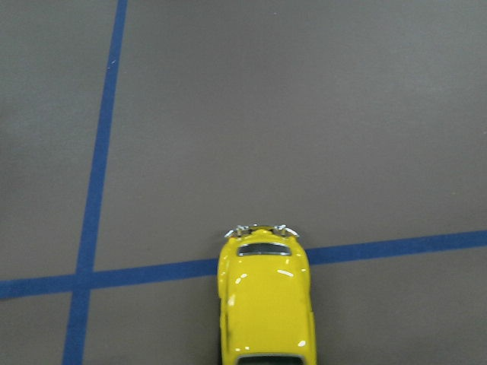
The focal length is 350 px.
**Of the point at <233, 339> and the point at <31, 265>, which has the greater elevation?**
the point at <233, 339>

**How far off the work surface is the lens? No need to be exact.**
about 18cm

